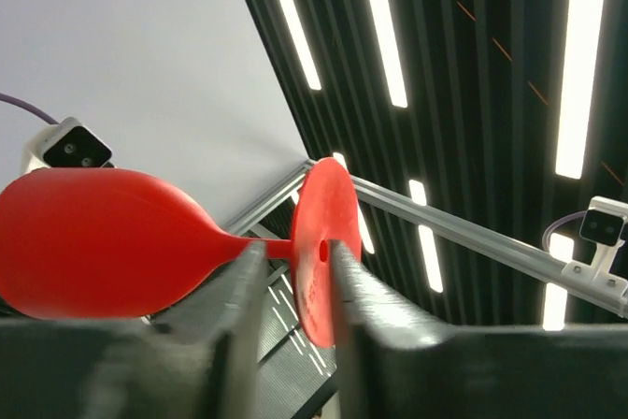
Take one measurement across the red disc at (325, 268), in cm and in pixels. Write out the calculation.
True span ≈ 6.5 cm
Endpoints: (323, 346), (329, 158)
Apparent span = √((329 - 323)² + (346 - 158)²) = 188 px
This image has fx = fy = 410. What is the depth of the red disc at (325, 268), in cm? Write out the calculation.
Depth = focal length · true span / apparent span = 410 · 6.5 / 188 = 14.2 cm
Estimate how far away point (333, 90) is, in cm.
264.1
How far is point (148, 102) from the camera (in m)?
0.715
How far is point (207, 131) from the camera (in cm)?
80.6
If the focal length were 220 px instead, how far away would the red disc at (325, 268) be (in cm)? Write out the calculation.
Depth = focal length · true span / apparent span = 220 · 6.5 / 188 = 7.6 cm
